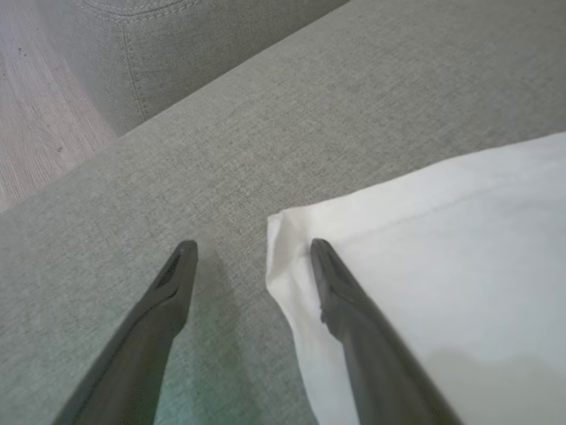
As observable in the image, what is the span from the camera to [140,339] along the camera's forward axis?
0.06 metres

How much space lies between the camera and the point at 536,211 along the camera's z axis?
10.7 cm

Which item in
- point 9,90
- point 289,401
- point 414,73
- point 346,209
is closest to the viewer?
point 289,401

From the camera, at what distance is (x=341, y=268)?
8.9 centimetres

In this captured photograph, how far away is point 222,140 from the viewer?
13.1cm

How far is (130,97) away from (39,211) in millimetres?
169

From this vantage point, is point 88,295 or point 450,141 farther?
point 450,141

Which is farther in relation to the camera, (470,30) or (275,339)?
(470,30)

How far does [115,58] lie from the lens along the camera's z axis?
0.23 meters

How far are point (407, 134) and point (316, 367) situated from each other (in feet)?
0.32

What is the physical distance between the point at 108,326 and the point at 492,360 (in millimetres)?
126

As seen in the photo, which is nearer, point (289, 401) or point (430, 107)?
point (289, 401)

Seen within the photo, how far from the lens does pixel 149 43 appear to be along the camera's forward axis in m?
0.22

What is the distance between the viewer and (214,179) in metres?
0.12

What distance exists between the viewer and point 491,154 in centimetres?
11.7

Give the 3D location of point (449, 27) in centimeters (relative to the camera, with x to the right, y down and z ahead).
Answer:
(8.4, -9.3, 15.4)

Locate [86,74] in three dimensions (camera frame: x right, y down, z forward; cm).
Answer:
(-19.2, -13.6, 26.4)

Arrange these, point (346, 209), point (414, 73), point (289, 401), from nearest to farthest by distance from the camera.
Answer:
1. point (289, 401)
2. point (346, 209)
3. point (414, 73)

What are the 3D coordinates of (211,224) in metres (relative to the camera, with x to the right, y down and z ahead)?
(-0.028, 0.005, 0.110)

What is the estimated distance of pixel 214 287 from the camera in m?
0.10

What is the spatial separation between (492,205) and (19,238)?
0.633 feet

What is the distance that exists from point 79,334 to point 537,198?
0.17 m

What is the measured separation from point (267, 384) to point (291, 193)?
6.7cm
